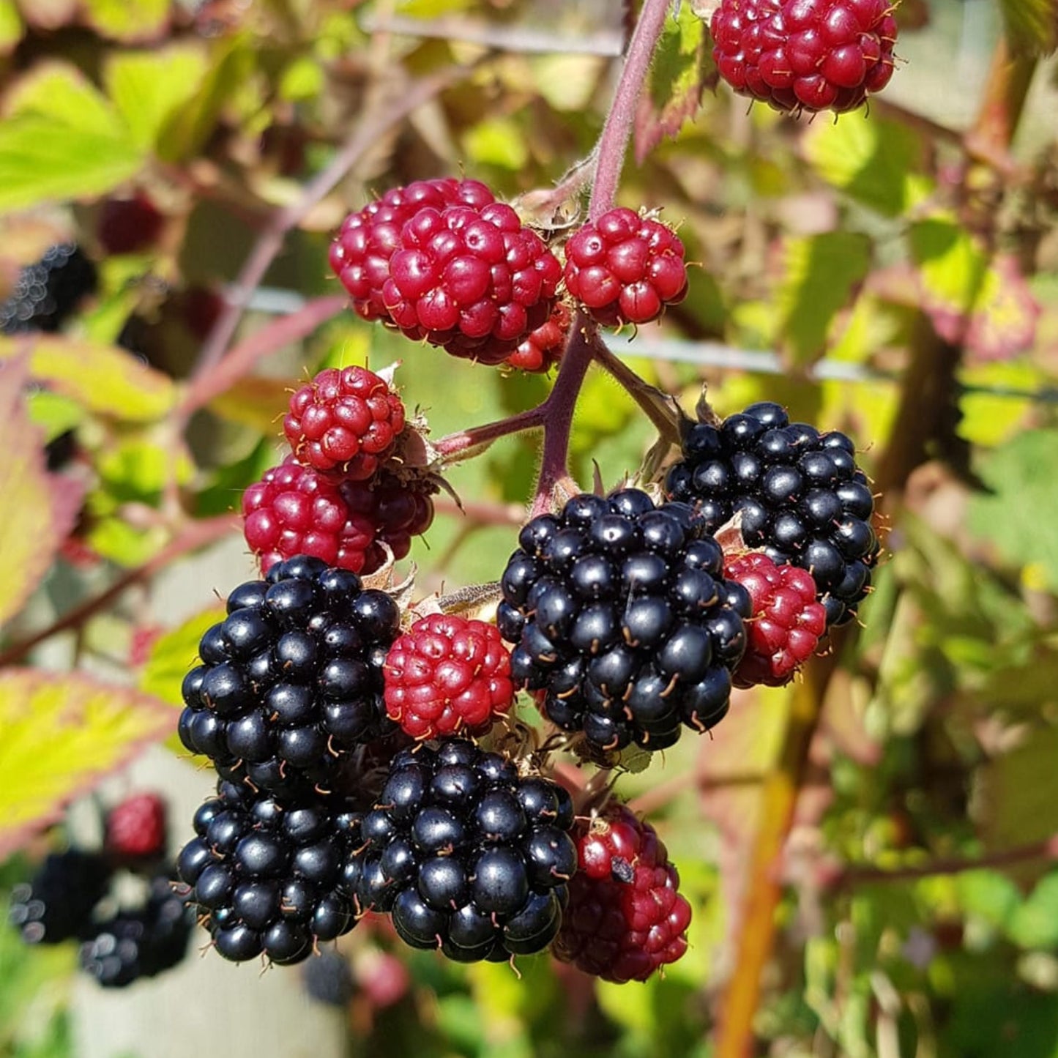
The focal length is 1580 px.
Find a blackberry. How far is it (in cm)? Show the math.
Position in the image: (622, 620)
Opposite edges: (565, 506), (679, 732)
Span in pixels = √((679 − 565)² + (732 − 506)²) = 253 px
Real span ≈ 2.1 cm
Distance from the camera = focal length × real span ÷ span in pixels = 1580 × 2.1 ÷ 253 = 13.1 cm
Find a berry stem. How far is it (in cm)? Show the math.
Position in the image: (563, 411)
Opposite edges: (535, 515), (584, 314)
Span in pixels = √((584 − 535)² + (515 − 314)²) = 207 px
Real span ≈ 2.0 cm
Distance from the camera = focal length × real span ÷ span in pixels = 1580 × 2.0 ÷ 207 = 15.3 cm
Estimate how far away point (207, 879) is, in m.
0.150
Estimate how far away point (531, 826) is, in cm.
14.0
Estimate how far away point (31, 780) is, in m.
0.184
